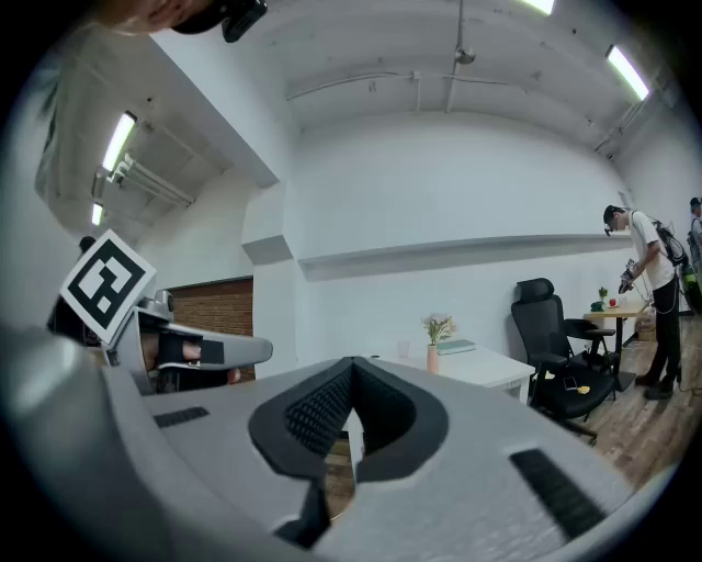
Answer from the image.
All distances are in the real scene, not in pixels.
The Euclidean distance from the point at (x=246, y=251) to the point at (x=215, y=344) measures 1.42 m.
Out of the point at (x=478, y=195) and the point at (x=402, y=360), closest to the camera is the point at (x=402, y=360).
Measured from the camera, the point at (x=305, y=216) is 1.35 m away.
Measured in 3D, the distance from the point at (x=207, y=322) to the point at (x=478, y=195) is 3.12 m.
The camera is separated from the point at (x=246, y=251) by 1.27 m.
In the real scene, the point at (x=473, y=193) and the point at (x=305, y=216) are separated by 1.43 m, point to point.
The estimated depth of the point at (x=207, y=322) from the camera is 1.63 m.
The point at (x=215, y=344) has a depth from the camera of 0.11 m.
